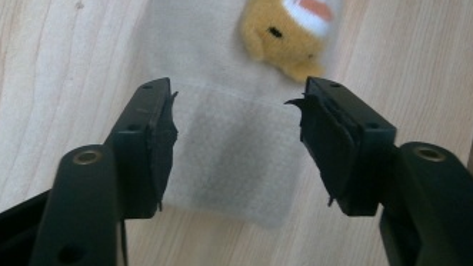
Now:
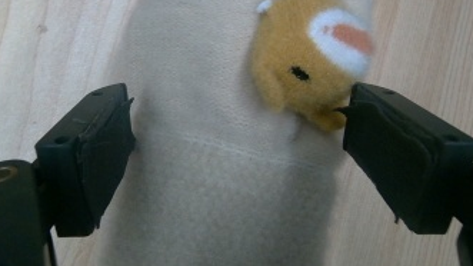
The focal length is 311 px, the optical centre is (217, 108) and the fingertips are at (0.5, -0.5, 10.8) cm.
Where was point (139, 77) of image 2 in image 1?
[156, 39]
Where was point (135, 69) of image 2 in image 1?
[153, 32]
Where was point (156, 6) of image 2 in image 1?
out of view
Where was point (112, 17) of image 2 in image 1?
out of view
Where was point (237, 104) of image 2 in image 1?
[230, 56]
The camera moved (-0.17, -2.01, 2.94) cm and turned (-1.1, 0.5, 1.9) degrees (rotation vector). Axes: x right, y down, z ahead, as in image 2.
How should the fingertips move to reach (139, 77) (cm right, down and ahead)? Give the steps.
Same point in image 1: (156, 39)
Lens distortion: small
With the camera's turn undone = (156, 39) rotated by (1.1, -0.5, -1.9) degrees = (151, 35)
Parallax in y = 35 - 77 = -42 px
Pixels from centre = 35 - 108 = -73 px
Depth = (focal length * move down - pixels from centre * move ahead) / parallax = (311 * (-2.01) - (-73) * 2.94) / (-42) = (-625.11 - (-214.62)) / (-42) = -410.49 / (-42) = 9.8 cm
Right of the camera = (x - centre x) * depth / focal length = (139 - 217) * 9.8 / 311 = -2.5 cm
Down from the camera = (y - centre y) * depth / focal length = (77 - 108) * 9.8 / 311 = -1.0 cm
From the fingertips = (right, down, depth) - fingertips = (-2.5, -1.0, 9.8) - (0.5, -0.5, 10.8) = (-3.0, -0.5, -1.0) cm
Between the fingers? maybe
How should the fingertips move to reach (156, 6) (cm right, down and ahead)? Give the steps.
Same point in image 1: out of view, so can't triangulate
Estimated depth: about 10.3 cm
Right of the camera = (x - centre x) * depth / focal length = (156 - 217) * 10.3 / 311 = -2.0 cm
Down from the camera = (y - centre y) * depth / focal length = (6 - 108) * 10.3 / 311 = -3.4 cm
From the fingertips = (right, down, depth) - fingertips = (-2.0, -3.4, 10.3) - (0.5, -0.5, 10.8) = (-2.5, -2.9, -0.5) cm
Between the fingers? no
